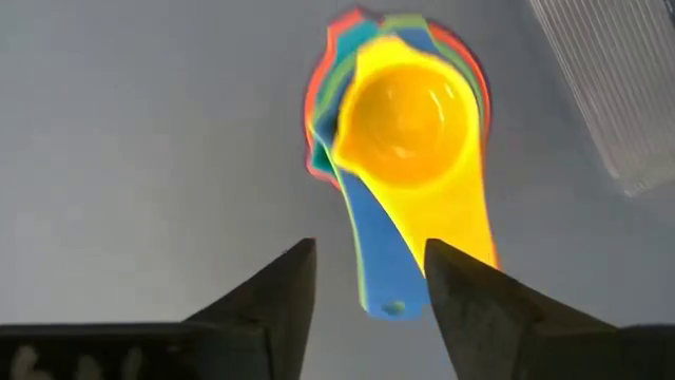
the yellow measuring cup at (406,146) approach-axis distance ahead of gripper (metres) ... 0.037
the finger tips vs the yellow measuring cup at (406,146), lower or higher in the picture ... lower
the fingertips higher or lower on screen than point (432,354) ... higher
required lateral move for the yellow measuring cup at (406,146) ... right
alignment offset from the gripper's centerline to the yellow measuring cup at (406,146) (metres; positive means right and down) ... 0.016, -0.027
